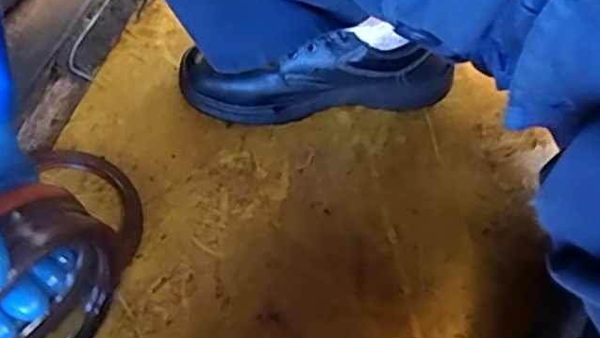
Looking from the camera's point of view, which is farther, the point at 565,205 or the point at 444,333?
the point at 444,333

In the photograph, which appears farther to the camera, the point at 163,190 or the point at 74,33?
the point at 74,33

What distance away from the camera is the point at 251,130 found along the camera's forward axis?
0.610 m

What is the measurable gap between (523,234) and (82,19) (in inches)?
19.44

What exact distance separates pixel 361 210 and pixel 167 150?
19.2 centimetres

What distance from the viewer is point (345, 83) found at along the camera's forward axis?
598 millimetres

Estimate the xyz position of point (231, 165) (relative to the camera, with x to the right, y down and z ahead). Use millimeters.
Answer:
(-66, -2, 586)

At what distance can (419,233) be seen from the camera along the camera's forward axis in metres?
0.564

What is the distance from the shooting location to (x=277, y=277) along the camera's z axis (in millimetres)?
529

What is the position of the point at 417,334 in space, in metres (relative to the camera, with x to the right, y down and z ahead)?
(0.096, 0.138, 0.514)

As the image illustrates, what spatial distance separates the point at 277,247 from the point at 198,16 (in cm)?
21.5

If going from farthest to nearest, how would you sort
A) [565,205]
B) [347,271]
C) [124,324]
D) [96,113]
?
[96,113] → [347,271] → [124,324] → [565,205]

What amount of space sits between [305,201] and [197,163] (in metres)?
0.108

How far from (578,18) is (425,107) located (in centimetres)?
44.8

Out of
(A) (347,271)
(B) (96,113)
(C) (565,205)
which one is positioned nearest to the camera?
(C) (565,205)

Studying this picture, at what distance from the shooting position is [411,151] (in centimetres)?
61.3

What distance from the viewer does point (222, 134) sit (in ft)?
1.989

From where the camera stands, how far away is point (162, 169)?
0.576 m

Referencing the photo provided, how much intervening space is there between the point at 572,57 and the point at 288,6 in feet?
0.920

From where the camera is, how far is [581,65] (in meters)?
0.198

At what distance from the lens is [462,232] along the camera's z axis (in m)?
0.569

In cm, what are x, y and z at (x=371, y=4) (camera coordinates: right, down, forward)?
(2.9, -6.8, 27.1)

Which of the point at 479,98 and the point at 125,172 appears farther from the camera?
the point at 479,98
